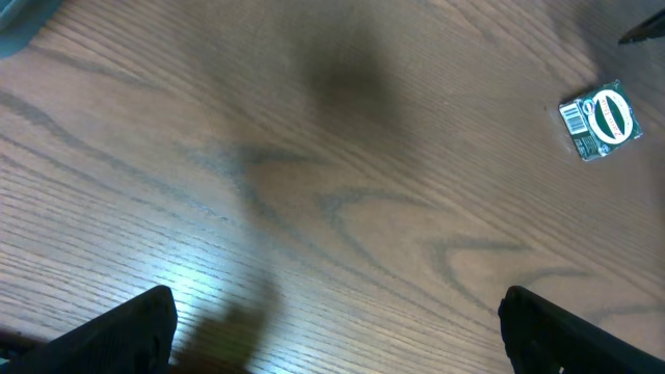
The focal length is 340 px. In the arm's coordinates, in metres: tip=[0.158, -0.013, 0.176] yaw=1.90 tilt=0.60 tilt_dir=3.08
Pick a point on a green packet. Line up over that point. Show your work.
Green packet: at (599, 115)
Where the gripper would land: (276, 248)
Error right in the picture ~ 0.313 m
Error up in the picture ~ 0.129 m
Picture right, in the arm's axes = (cos(yaw), sin(yaw)) = (cos(1.90), sin(1.90)) = (-0.323, 0.946)
Picture up, in the arm's axes = (-sin(yaw), cos(yaw)) = (-0.946, -0.323)
Move = error right * picture right + error up * picture up = 0.313 * (-0.323, 0.946) + 0.129 * (-0.946, -0.323) = (-0.223, 0.254) m
Goal = tip + move = (0.158, -0.013) + (-0.223, 0.254) = (-0.065, 0.241) m
Length of the move = sqrt((-0.223)**2 + 0.254**2) = 0.338 m
Lined up before moving (within 0.02 m)? 0.338 >= 0.02, so no
